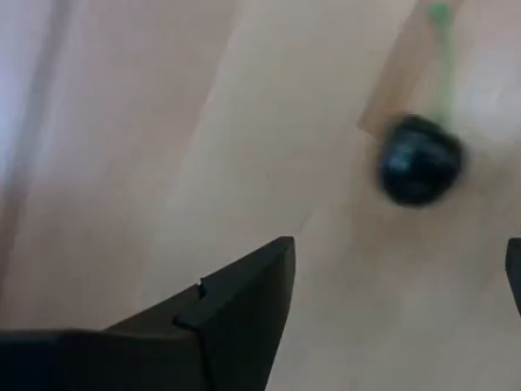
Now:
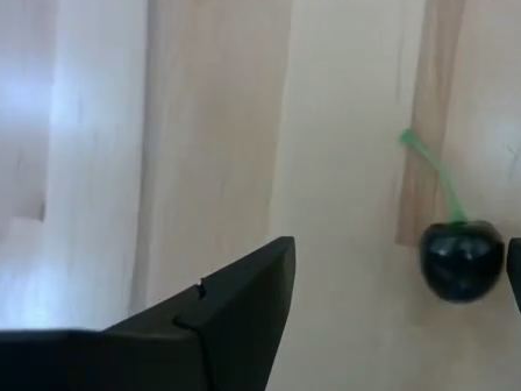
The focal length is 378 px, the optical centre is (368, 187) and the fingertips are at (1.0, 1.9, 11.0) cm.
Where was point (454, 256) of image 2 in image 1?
[413, 155]
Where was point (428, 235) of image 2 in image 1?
[396, 125]
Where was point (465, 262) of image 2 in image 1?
[424, 165]
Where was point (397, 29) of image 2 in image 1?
out of view
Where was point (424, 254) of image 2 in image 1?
[385, 143]
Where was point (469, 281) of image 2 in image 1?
[422, 183]
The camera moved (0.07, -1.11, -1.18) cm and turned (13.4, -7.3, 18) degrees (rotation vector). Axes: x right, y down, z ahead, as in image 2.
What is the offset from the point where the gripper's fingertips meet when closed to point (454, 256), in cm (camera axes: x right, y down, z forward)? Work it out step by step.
Same point in image 1: (413, 155)
Lens distortion: small
With the camera's turn undone = (413, 155) rotated by (-13.4, 7.3, -18) degrees = (464, 222)
Disparity in y = 222 − 256 = -34 px
Pixels from centre = 222 − 187 = 35 px
Depth = (focal length × move down − pixels from centre × move ahead) ÷ disparity = (378 × (-1.11) − 35 × (-1.18)) ÷ (-34) = (-419.58 − (-41.3)) ÷ (-34) = -378.28 ÷ (-34) = 11.1 cm
Right of the camera = (x − centre x) × depth ÷ focal length = (454 − 368) × 11.1 ÷ 378 = 2.5 cm
Down from the camera = (y − centre y) × depth ÷ focal length = (256 − 187) × 11.1 ÷ 378 = 2.0 cm
From the fingertips = (right, down, depth) − fingertips = (2.5, 2.0, 11.1) − (1.0, 1.9, 11.0) = (1.5, 0.1, 0.1) cm
Would the fingertips close on that exact spot? yes
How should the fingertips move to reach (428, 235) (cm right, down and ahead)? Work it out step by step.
Same point in image 1: (396, 125)
Lens distortion: small
With the camera's turn undone = (396, 125) rotated by (-13.4, 7.3, -18) degrees = (437, 199)
Disparity in y = 199 − 235 = -36 px
Pixels from centre = 199 − 187 = 12 px
Depth = (focal length × move down − pixels from centre × move ahead) ÷ disparity = (378 × (-1.11) − 12 × (-1.18)) ÷ (-36) = (-419.58 − (-14.16)) ÷ (-36) = -405.42 ÷ (-36) = 11.3 cm
Right of the camera = (x − centre x) × depth ÷ focal length = (428 − 368) × 11.3 ÷ 378 = 1.8 cm
Down from the camera = (y − centre y) × depth ÷ focal length = (235 − 187) × 11.3 ÷ 378 = 1.4 cm
From the fingertips = (right, down, depth) − fingertips = (1.8, 1.4, 11.3) − (1.0, 1.9, 11.0) = (0.8, -0.5, 0.3) cm
Would the fingertips close on that exact spot? yes
